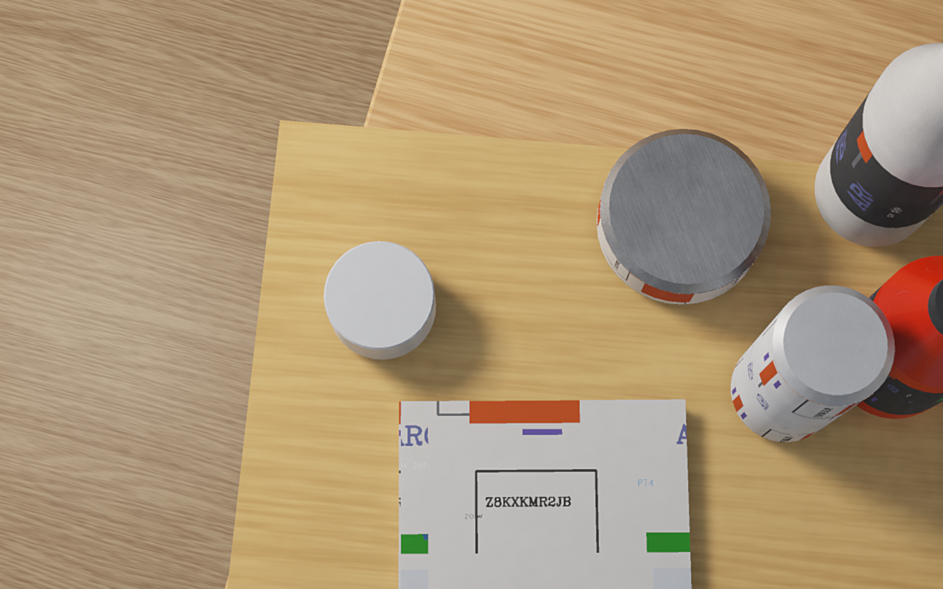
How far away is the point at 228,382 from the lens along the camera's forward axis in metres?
1.655

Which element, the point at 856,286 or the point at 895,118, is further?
the point at 856,286

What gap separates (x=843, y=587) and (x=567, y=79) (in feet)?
0.970

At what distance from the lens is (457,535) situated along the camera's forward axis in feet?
2.822

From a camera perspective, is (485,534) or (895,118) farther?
(485,534)

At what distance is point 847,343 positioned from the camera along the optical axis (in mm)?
753

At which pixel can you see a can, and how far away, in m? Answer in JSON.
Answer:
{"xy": [683, 216], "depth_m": 0.867}

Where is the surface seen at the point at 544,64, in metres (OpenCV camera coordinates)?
(0.039, -0.121, 0.922)

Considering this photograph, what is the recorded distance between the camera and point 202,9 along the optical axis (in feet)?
5.682

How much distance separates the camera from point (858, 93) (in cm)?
91.8

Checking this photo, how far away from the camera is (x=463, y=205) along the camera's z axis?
905 millimetres

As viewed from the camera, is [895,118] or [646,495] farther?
[646,495]

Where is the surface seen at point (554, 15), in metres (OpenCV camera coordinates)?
(0.044, -0.148, 0.928)

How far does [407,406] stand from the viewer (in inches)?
34.39

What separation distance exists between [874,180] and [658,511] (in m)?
0.193

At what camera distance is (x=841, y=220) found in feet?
2.892

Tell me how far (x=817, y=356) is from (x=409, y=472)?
0.727ft

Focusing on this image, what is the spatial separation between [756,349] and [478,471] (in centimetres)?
15.6
